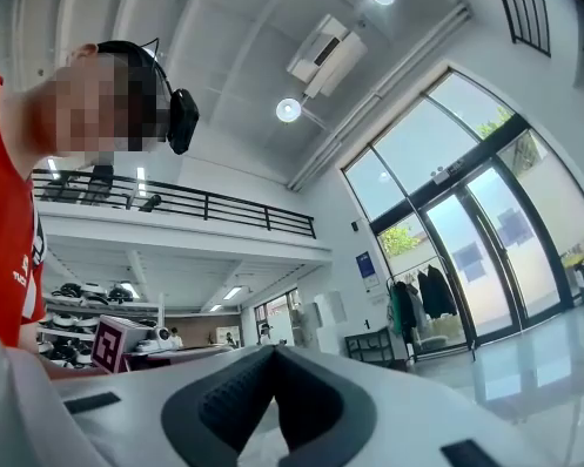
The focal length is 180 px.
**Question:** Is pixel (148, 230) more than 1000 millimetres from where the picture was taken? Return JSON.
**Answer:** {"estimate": true}

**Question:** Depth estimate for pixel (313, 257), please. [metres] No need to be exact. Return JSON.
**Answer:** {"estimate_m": 3.60}

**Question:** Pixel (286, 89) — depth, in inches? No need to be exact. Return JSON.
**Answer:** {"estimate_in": 143}

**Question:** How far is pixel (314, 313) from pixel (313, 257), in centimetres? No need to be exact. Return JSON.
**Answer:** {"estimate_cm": 120}

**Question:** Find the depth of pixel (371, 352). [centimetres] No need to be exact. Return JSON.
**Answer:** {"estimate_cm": 252}

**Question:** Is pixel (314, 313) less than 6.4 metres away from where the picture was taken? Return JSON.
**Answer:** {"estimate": true}

